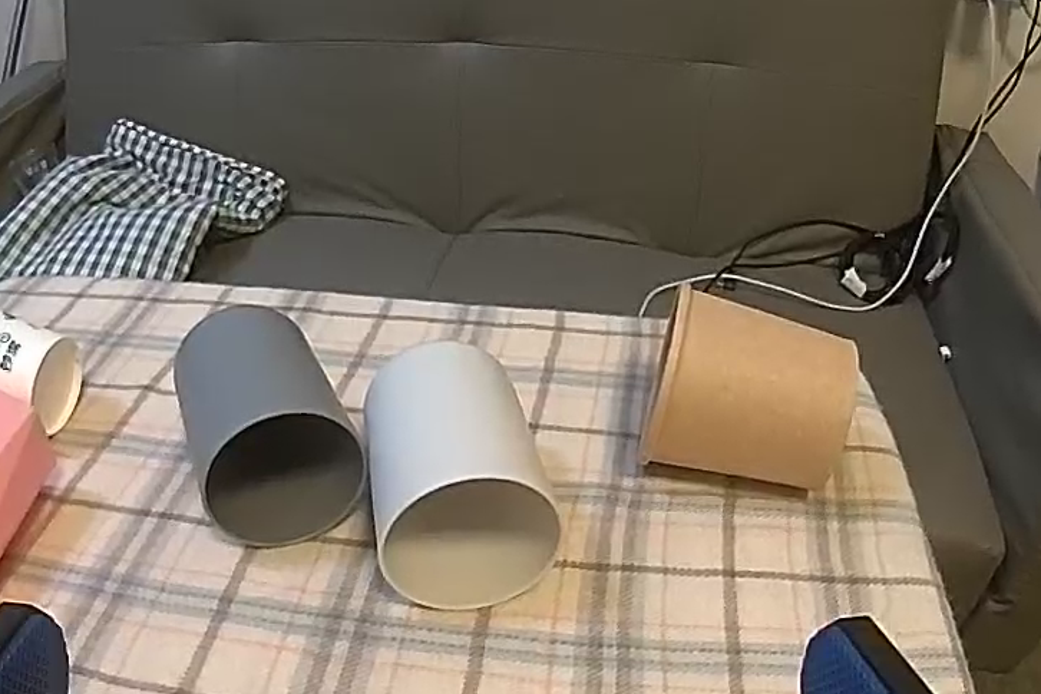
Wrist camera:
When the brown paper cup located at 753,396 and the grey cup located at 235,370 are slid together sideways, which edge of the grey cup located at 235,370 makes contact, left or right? Right
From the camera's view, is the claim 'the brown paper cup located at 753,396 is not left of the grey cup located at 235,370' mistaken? No
